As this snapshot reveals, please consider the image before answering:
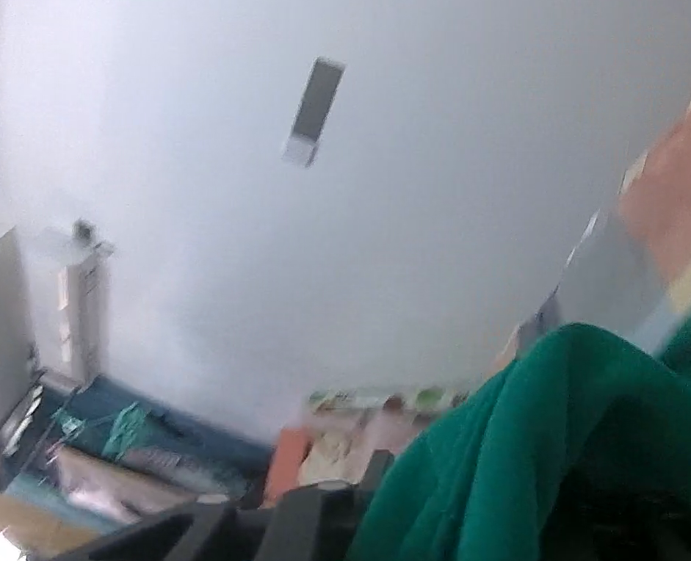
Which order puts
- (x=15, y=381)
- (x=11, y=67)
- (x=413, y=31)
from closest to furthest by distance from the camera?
(x=413, y=31) < (x=11, y=67) < (x=15, y=381)

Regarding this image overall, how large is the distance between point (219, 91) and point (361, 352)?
46.09 inches

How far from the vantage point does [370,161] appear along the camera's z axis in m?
1.762

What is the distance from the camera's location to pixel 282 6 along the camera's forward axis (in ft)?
4.997

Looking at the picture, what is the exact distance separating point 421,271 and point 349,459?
782mm

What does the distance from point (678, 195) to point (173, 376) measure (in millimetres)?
2469

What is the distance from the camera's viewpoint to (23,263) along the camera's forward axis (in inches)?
85.67

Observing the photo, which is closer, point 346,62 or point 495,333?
point 346,62

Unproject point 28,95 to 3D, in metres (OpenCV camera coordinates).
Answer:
(-1.302, -0.775, 1.871)

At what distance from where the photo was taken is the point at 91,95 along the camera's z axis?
72.02 inches

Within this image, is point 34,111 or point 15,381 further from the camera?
point 15,381

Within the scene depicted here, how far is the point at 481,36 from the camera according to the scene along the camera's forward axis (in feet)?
4.708

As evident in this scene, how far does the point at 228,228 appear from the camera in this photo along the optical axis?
203.6cm

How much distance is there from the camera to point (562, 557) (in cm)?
6.6

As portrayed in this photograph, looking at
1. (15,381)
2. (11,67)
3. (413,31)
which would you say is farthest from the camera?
(15,381)

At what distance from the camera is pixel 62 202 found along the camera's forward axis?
6.961 feet

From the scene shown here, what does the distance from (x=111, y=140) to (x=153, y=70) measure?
0.347 meters

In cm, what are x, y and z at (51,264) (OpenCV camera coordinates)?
(-128.0, -10.3, 213.3)

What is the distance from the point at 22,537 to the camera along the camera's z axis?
5.103 ft

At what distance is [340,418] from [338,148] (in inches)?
47.40

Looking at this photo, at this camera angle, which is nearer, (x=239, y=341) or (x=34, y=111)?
(x=34, y=111)

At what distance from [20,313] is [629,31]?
2702mm

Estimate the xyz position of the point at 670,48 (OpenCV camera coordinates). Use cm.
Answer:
(89.0, -70.5, 127.6)
